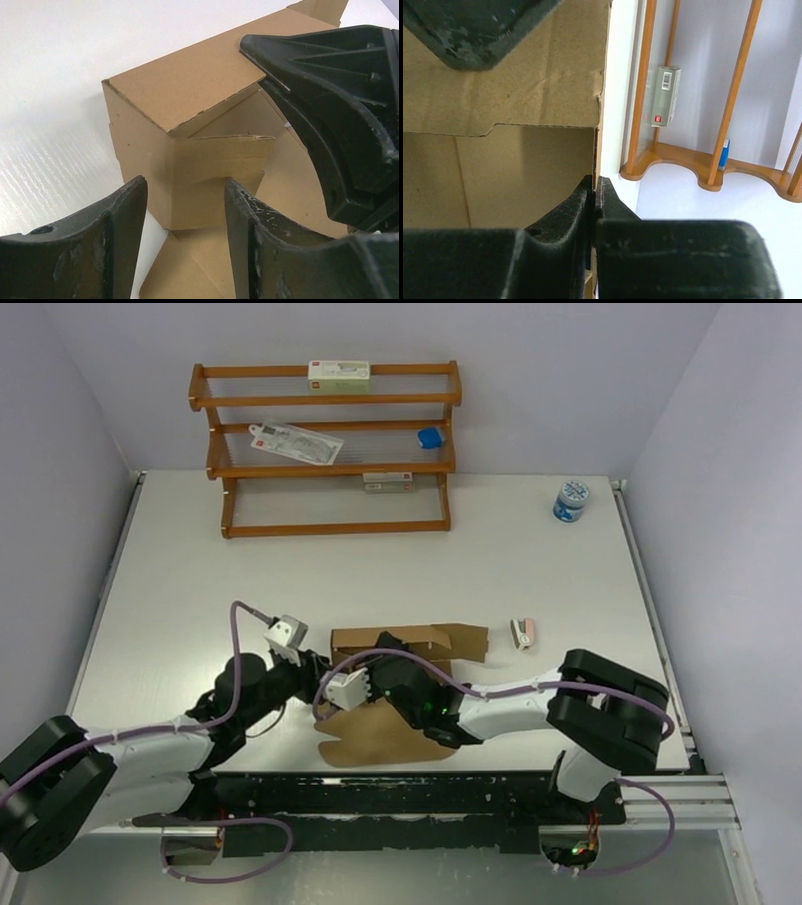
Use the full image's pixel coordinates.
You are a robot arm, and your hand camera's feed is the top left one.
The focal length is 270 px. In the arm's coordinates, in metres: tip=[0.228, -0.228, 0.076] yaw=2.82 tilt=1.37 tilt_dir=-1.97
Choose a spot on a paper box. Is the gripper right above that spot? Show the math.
Paper box: pixel (181, 99)
Spot straight below the gripper: (184, 182)
Offset right in the image ≈ -0.013 m
Offset up in the image ≈ 0.034 m
Image right, in the arm's axes = (cos(yaw), sin(yaw)) = (cos(2.82), sin(2.82)) = (-0.949, 0.316)
Image up, in the arm's axes = (-sin(yaw), cos(yaw)) = (-0.316, -0.949)
Move = offset right × image right + offset up × image up = -0.013 × (-0.949, 0.316) + 0.034 × (-0.316, -0.949) = (0.002, -0.036) m
Goal = tip + move = (0.228, -0.228) + (0.002, -0.036) = (0.230, -0.264) m
Length of the move = √(0.002² + (-0.036)²) = 0.036 m
Lined up (within 0.02 m)? 0.036 ≥ 0.02, so no
